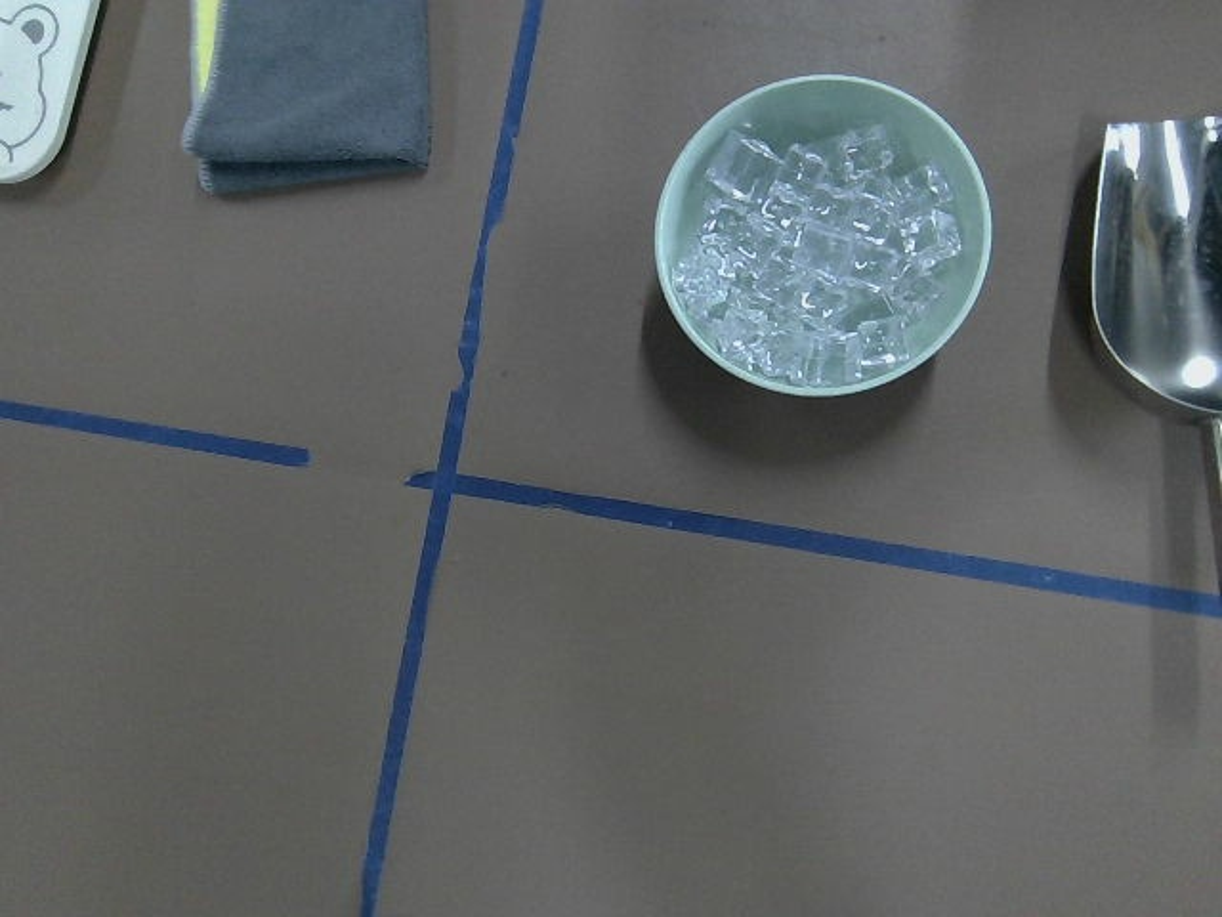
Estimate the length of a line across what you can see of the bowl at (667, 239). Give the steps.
Physical size ≈ 13.5 cm
Edges: (655, 235), (990, 235)
Size in pixels = 990 − 655 = 335 px
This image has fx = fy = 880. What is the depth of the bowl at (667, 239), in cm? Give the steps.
Depth = focal length × physical size / size in pixels = 880 × 13.5 / 335 = 35.5 cm
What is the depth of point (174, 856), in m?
0.436
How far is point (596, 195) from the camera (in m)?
0.436
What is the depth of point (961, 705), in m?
0.392
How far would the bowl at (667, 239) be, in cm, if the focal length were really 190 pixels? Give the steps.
Depth = focal length × physical size / size in pixels = 190 × 13.5 / 335 = 7.7 cm
